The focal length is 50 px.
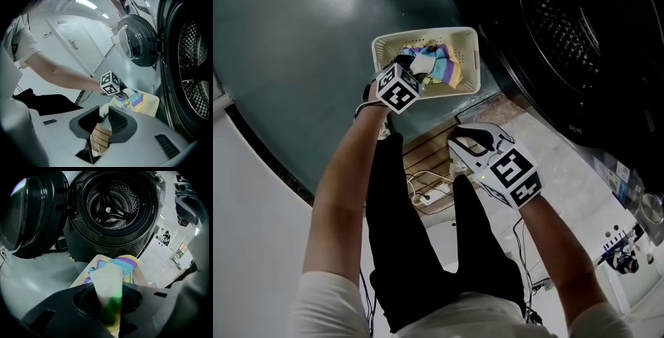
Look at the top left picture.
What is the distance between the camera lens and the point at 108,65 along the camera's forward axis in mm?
1370

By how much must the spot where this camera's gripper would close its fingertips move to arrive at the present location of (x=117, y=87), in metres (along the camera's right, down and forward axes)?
(0.062, -0.031, 0.096)

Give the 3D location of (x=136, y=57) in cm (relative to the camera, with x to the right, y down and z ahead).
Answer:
(27.5, -21.5, 35.5)

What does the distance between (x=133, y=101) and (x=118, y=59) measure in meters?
1.340

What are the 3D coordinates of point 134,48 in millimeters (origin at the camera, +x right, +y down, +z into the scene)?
(211, -236, 272)

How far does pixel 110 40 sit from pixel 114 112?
157.81 inches

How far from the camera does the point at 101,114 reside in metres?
0.482

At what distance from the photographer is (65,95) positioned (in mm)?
750

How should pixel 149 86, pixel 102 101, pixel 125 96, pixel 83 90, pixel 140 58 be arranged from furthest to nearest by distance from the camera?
pixel 83 90 → pixel 102 101 → pixel 149 86 → pixel 140 58 → pixel 125 96

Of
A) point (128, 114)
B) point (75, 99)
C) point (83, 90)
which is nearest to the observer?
point (128, 114)

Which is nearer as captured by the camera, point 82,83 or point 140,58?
point 82,83

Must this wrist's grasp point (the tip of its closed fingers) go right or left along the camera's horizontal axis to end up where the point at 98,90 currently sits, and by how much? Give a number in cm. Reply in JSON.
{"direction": "left", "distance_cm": 2.7}

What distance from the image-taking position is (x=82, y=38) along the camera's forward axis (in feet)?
3.563

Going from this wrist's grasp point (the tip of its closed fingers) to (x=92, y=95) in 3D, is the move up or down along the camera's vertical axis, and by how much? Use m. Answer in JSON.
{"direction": "down", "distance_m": 0.196}

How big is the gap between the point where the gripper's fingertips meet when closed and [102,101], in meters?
0.644

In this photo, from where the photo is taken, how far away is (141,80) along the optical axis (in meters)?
0.577

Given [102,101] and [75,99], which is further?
[75,99]

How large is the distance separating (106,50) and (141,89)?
243.0 centimetres

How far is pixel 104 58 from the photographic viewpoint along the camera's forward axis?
76.34 inches

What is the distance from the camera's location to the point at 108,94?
0.234m

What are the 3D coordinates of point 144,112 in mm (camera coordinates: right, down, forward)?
(364, 274, 332)

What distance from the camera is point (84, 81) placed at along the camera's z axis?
223 millimetres

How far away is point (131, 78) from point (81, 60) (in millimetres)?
1159

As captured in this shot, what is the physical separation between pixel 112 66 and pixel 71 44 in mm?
1176

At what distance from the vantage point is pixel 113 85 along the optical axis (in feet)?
0.610

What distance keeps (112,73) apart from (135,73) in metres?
0.687

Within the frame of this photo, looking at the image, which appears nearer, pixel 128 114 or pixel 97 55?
pixel 128 114
